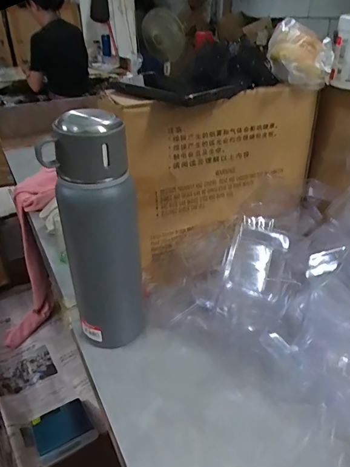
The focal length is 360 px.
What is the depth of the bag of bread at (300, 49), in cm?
45.5
